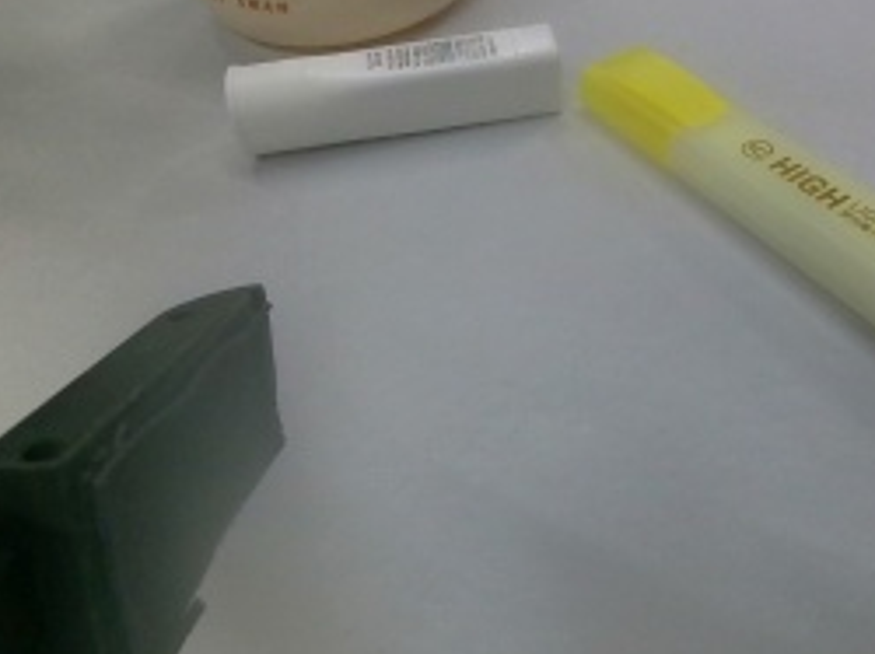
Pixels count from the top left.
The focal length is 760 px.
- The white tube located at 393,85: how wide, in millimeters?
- 23 millimeters
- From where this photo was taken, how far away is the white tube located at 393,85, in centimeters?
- 19.8 centimeters
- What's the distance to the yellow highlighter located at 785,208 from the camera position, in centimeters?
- 16.4 centimeters
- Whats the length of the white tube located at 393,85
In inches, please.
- 3.4 inches
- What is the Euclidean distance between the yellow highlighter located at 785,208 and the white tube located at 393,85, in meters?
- 0.103 meters
